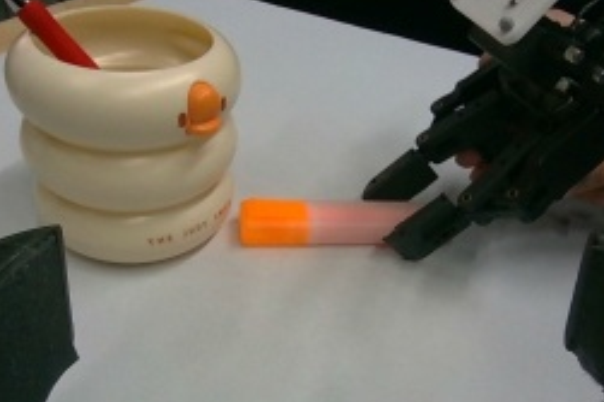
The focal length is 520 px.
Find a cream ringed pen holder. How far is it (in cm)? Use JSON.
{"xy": [128, 133], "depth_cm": 20.8}
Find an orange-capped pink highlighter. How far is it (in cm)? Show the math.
Pixel: (277, 222)
Opposite edges: (329, 201), (329, 244)
Size in the image = 244 - 201 = 43 px
True size ≈ 2.4 cm
Distance = focal length * true size / size in the image = 520 * 2.4 / 43 = 29.0 cm
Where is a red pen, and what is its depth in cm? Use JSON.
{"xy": [27, 6], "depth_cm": 21.7}
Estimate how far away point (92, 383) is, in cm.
20.9
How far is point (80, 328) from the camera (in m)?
0.23
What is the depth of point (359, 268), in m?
0.28
